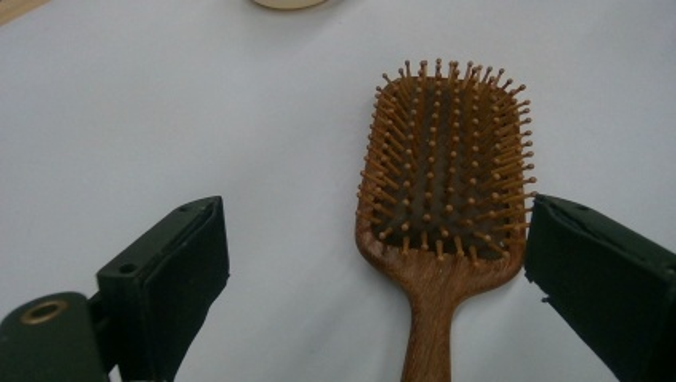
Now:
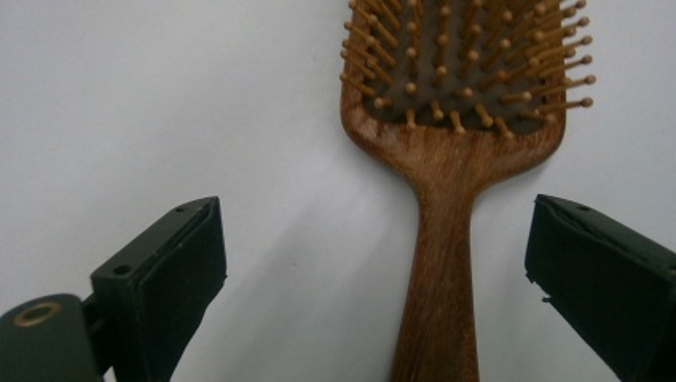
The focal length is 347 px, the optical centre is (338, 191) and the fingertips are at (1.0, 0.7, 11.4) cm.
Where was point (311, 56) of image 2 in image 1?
[334, 183]
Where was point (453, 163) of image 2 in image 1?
[437, 279]
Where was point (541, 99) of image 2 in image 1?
[505, 233]
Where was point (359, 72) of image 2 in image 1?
[369, 205]
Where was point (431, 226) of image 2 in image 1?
[419, 329]
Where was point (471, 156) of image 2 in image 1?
[451, 275]
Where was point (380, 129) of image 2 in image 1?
[383, 249]
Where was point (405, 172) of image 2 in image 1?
[401, 284]
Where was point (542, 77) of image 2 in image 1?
[507, 216]
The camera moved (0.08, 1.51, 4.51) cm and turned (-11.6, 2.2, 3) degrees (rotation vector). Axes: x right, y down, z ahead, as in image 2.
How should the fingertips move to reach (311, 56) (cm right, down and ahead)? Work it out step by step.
Match in image 1: (334, 183)
Lens distortion: small
Corrected for the turn = (334, 183) rotated by (11.6, -2.2, -3) degrees = (318, 112)
Shift in y = 112 - 56 = 56 px
Pixels from centre = 112 - 191 = -79 px
Depth = (focal length · move down - pixels from centre · move ahead) / shift = (347 · 1.51 - (-79) · 4.51) / 56 = (523.97 - (-356.29)) / 56 = 880.26 / 56 = 15.7 cm
Right of the camera = (x - centre x) · depth / focal length = (311 - 338) · 15.7 / 347 = -1.2 cm
Down from the camera = (y - centre y) · depth / focal length = (56 - 191) · 15.7 / 347 = -6.1 cm
Offset = (right, down, depth) - fingertips = (-1.2, -6.1, 15.7) - (1.0, 0.7, 11.4) = (-2.2, -6.8, 4.3) cm
Between the fingers? no
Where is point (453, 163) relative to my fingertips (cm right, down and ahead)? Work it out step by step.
Match in image 1: (437, 279)
Lens distortion: small
Corrected for the turn = (437, 279) rotated by (11.6, -2.2, -3) degrees = (423, 202)
Shift in y = 202 - 163 = 39 px
Pixels from centre = 202 - 191 = 11 px
Depth = (focal length · move down - pixels from centre · move ahead) / shift = (347 · 1.51 - 11 · 4.51) / 39 = (523.97 - 49.61) / 39 = 474.36 / 39 = 12.2 cm
Right of the camera = (x - centre x) · depth / focal length = (453 - 338) · 12.2 / 347 = 4.0 cm
Down from the camera = (y - centre y) · depth / focal length = (163 - 191) · 12.2 / 347 = -1.0 cm
Offset = (right, down, depth) - fingertips = (4.0, -1.0, 12.2) - (1.0, 0.7, 11.4) = (3.0, -1.7, 0.8) cm
Between the fingers? maybe
